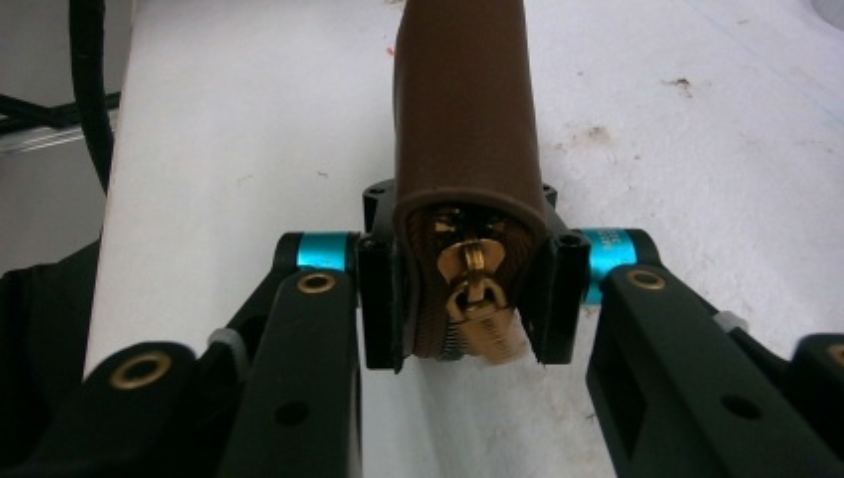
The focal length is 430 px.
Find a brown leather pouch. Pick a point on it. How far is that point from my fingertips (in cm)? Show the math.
Where the fingertips would meet: pixel (456, 263), depth ≈ 11.2 cm
Brown leather pouch: pixel (466, 164), depth ≈ 8.6 cm
Forward = object depth − fingertip depth = 8.6 − 11.2 = -2.6 cm
Right of the fingertips ≈ 0.0 cm
Down from the fingertips ≈ -2.1 cm
Total distance = √(forward² + right² + down²) = √((-2.6)² + 0.0² + (-2.1)²) = 3.3 cm
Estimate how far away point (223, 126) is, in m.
0.209
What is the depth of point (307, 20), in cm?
25.1
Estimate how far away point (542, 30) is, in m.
0.222
